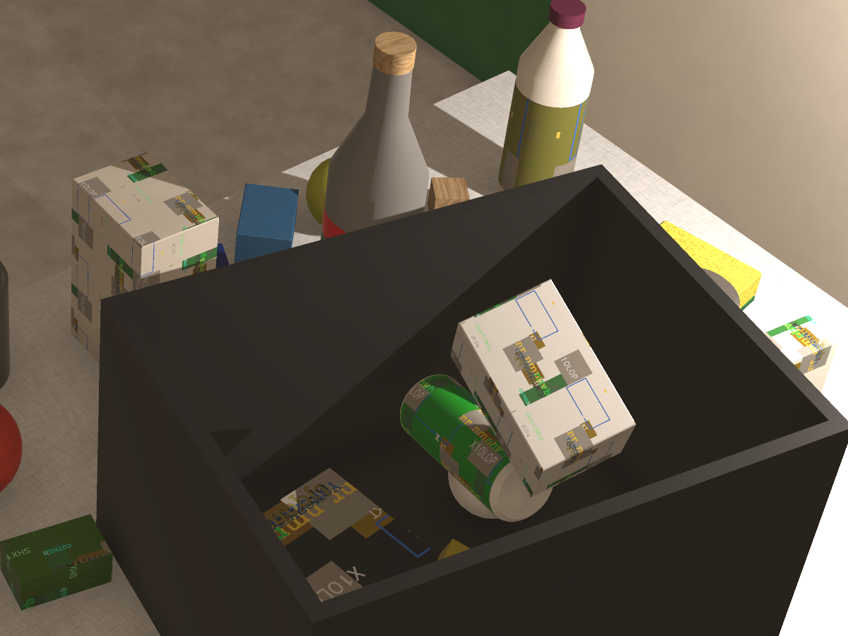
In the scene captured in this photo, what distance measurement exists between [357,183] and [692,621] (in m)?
0.40

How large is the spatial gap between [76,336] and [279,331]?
0.852ft

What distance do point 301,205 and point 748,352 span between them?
52.9 cm

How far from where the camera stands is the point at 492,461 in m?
1.42

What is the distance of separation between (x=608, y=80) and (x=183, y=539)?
0.87 m

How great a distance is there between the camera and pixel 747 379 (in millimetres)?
1418

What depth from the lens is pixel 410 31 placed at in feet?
11.34

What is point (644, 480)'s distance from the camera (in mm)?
1570

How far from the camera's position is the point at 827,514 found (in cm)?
159.7

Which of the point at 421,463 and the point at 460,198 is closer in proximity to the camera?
the point at 421,463

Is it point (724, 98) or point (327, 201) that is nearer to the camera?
point (327, 201)

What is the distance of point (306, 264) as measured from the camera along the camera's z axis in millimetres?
1417

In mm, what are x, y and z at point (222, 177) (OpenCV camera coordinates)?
(-303, -212, 3103)

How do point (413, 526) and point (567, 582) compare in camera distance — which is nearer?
point (567, 582)

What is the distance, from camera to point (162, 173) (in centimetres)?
156.0

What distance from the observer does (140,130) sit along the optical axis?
3.17 m

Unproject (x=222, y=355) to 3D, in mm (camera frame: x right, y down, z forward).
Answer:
(-140, 26, 1432)
